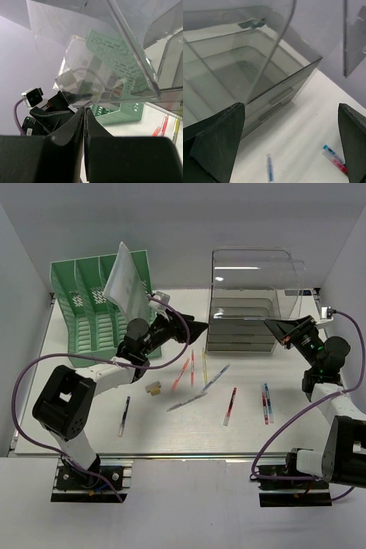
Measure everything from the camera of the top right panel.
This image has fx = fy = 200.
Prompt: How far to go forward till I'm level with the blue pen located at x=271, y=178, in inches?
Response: 0.4 inches forward.

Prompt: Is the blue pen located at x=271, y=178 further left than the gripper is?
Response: yes

